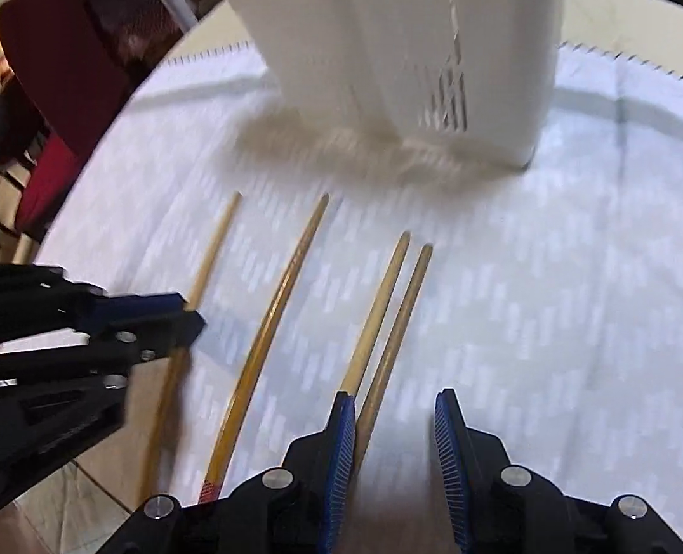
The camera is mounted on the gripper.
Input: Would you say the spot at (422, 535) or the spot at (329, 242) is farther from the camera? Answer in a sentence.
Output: Looking at the spot at (422, 535) and the spot at (329, 242), the one further back is the spot at (329, 242).
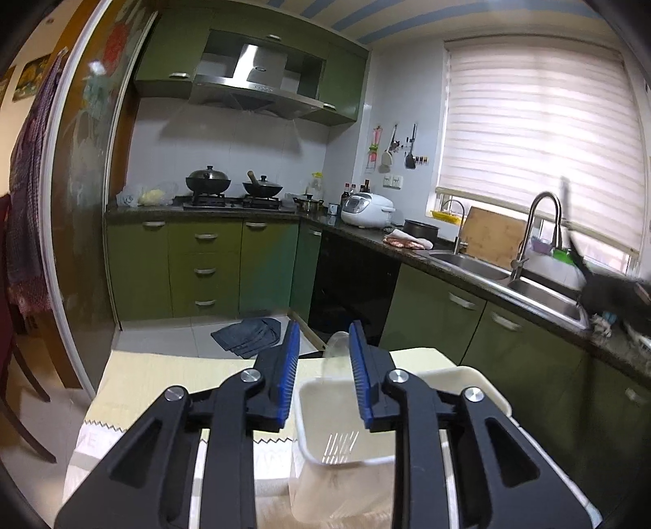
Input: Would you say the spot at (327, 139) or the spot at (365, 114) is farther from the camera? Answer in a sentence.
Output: Looking at the spot at (327, 139) and the spot at (365, 114), the one further back is the spot at (327, 139).
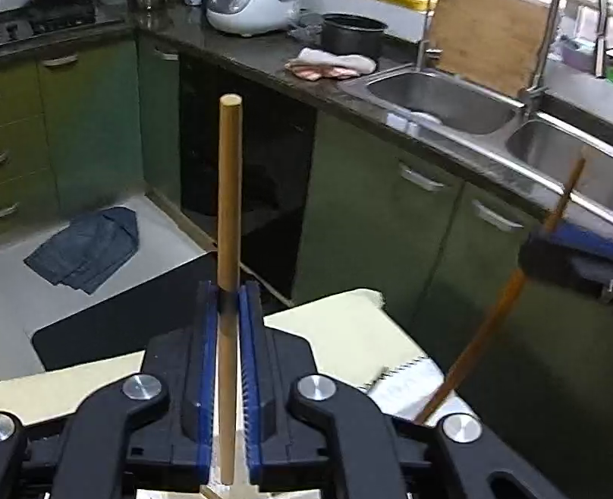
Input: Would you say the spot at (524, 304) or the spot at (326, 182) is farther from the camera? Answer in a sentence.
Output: Looking at the spot at (524, 304) and the spot at (326, 182), the one further back is the spot at (326, 182).
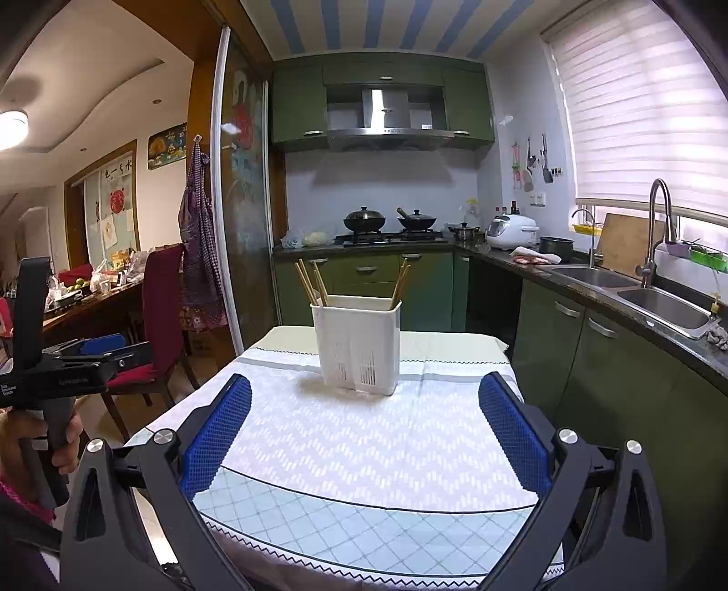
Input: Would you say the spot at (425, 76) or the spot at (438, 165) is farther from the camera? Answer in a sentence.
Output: Looking at the spot at (425, 76) and the spot at (438, 165), the one further back is the spot at (438, 165).
